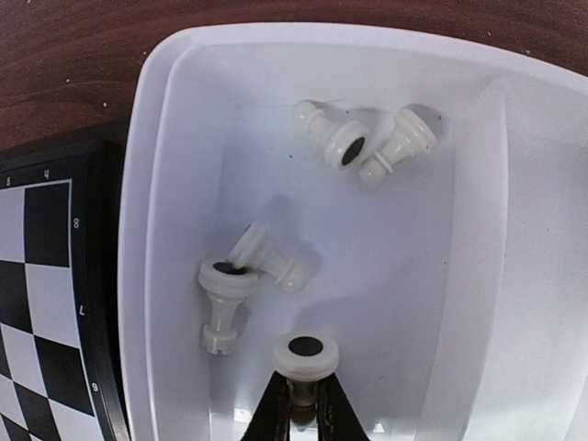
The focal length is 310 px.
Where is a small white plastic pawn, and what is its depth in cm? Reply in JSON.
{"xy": [342, 140], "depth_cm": 8.5}
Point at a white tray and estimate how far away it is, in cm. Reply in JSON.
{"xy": [447, 291], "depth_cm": 9.0}
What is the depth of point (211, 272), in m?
0.084
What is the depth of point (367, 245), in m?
0.095
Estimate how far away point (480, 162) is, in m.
0.074
